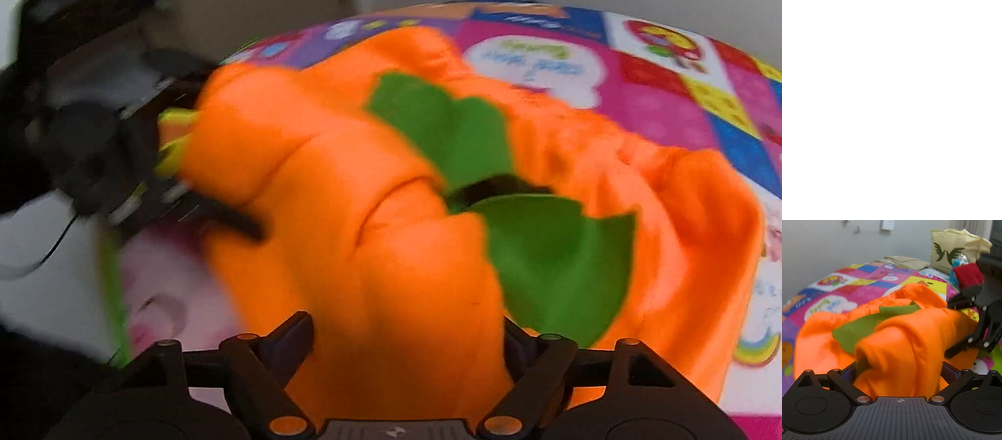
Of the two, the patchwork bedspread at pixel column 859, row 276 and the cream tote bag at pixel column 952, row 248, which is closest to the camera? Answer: the patchwork bedspread
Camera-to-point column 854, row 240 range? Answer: 765 millimetres
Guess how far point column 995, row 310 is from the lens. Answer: 137 millimetres
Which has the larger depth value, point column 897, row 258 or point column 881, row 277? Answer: point column 897, row 258
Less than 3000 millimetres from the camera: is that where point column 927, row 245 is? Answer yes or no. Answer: yes
